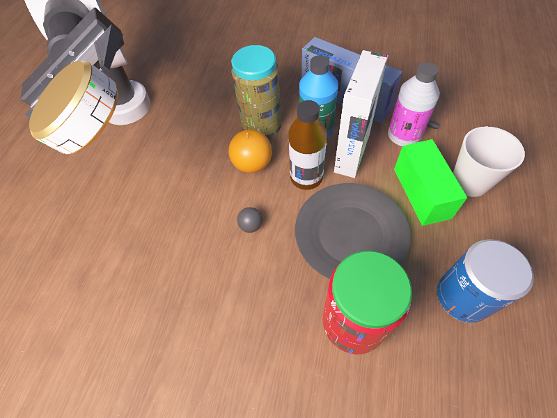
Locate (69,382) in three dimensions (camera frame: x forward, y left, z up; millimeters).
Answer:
(480, 274, -228)

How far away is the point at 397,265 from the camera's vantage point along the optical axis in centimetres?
38.3

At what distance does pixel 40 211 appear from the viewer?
2.037 feet

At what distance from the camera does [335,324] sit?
410mm

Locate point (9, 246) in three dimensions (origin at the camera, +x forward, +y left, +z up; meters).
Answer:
(0.589, 0.433, -0.060)

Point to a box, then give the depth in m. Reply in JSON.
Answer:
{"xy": [358, 111], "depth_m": 0.498}

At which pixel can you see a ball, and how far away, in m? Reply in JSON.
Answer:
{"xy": [249, 219], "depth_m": 0.549}

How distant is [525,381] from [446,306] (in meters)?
0.122

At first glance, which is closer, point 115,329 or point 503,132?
point 115,329

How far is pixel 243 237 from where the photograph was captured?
57.6cm

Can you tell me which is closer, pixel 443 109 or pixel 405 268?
pixel 405 268

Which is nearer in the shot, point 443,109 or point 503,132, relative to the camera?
point 503,132

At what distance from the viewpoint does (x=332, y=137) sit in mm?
671

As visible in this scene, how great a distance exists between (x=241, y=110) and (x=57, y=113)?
0.352m

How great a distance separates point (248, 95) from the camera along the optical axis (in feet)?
1.915

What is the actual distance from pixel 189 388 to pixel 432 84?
1.811 ft

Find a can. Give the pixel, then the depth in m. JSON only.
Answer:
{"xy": [74, 108], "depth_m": 0.307}

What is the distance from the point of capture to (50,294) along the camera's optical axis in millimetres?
544

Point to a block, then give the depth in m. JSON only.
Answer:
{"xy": [429, 182], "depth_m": 0.537}

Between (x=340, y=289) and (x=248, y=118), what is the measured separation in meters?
0.371

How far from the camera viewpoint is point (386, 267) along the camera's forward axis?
15.05 inches
